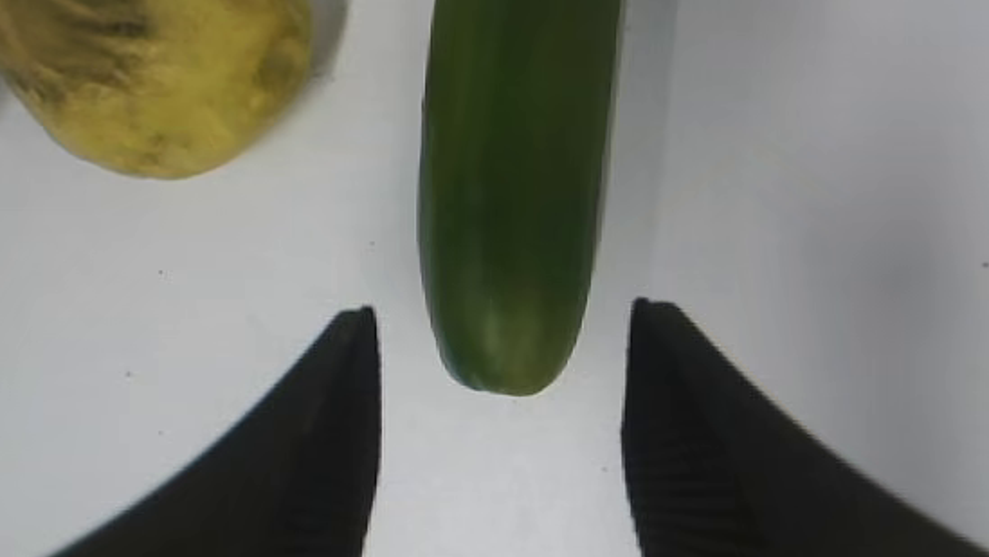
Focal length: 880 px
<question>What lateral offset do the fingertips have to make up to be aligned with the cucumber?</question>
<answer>The left-right offset of the cucumber with respect to the end effector is 0.7 centimeters to the right.</answer>
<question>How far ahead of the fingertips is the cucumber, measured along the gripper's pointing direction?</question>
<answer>Moving straight along its axis, the tool tip reaches the level of the cucumber after 9.8 centimeters.</answer>
